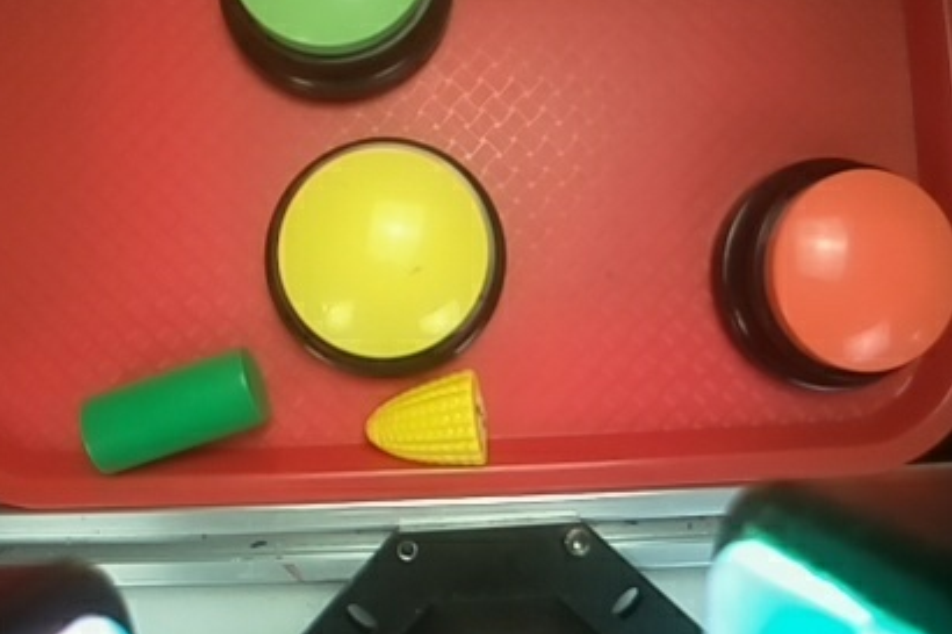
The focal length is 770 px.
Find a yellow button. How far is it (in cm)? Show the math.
Location: (386, 254)
Endpoints: (268, 257), (505, 257)
Span in the image = 505 - 268 = 237 px
Real span: about 8.4 cm
Depth = focal length * real span / span in the image = 770 * 8.4 / 237 = 27.3 cm
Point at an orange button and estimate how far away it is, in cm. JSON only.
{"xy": [862, 268], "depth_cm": 26.5}
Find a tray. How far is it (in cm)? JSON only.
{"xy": [8, 112], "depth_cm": 29.4}
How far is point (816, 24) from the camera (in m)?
0.31
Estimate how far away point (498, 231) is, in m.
0.28
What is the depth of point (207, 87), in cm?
29.7
